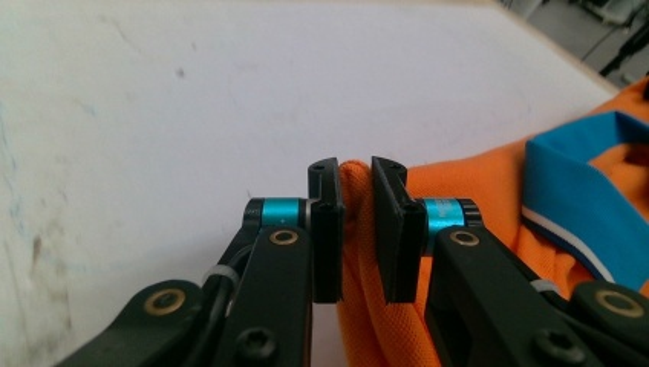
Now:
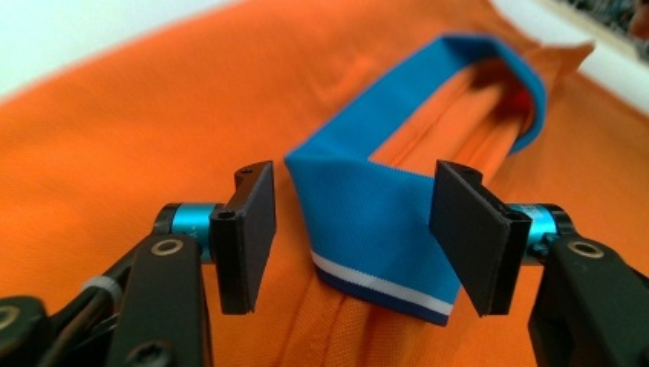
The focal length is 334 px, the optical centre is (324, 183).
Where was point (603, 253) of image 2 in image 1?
on the gripper
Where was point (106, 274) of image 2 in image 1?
on the gripper
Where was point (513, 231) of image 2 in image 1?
on the gripper
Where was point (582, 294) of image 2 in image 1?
on the gripper
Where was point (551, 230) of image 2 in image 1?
on the gripper
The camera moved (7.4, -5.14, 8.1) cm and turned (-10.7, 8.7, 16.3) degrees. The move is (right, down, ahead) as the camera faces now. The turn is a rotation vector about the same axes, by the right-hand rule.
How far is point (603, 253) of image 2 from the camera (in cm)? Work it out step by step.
Match in image 1: it moves with the camera, so can't triangulate
Depth ~ 6.6 cm
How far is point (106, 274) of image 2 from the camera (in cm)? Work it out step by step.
Match in image 1: it moves with the camera, so can't triangulate
Depth ~ 6.7 cm
